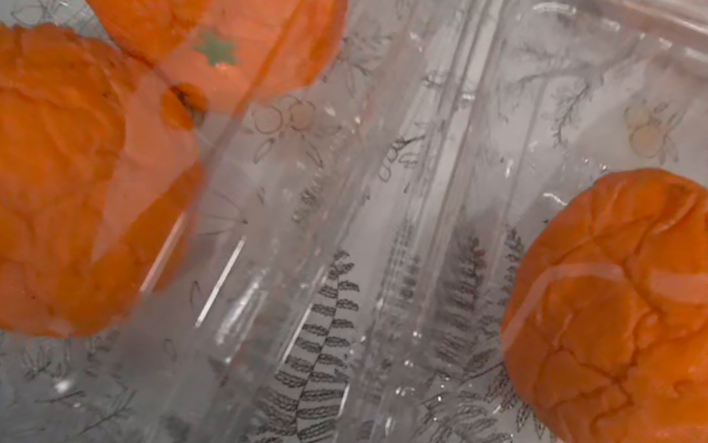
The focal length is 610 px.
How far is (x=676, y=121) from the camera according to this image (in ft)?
0.595

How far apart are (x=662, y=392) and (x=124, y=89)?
0.438 feet

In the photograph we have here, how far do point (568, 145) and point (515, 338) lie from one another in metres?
0.069

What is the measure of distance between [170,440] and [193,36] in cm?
10.0

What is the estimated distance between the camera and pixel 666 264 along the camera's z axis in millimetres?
120

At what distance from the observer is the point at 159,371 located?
0.185 metres

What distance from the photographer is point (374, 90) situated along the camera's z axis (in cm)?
19.6

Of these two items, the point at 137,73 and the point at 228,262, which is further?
the point at 228,262

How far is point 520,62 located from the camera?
19.2 centimetres

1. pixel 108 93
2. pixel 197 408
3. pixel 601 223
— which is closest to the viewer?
pixel 601 223

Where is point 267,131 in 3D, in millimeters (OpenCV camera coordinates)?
(-23, -23, 197)

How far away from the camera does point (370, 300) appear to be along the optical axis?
18.2cm

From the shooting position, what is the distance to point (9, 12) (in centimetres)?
21.7

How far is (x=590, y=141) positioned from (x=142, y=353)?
0.144m

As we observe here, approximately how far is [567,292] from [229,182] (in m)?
0.108

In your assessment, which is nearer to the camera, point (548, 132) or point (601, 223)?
point (601, 223)

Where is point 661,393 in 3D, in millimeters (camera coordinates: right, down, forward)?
(63, 32, 114)

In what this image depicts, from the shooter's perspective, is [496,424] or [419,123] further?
[419,123]

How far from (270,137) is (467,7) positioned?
71 millimetres

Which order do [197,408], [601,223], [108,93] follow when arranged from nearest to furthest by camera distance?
[601,223] → [108,93] → [197,408]

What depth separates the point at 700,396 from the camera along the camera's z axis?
0.364 ft

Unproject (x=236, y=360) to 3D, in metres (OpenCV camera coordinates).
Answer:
(-0.032, 0.038, 0.183)

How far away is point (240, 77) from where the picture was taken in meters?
0.163
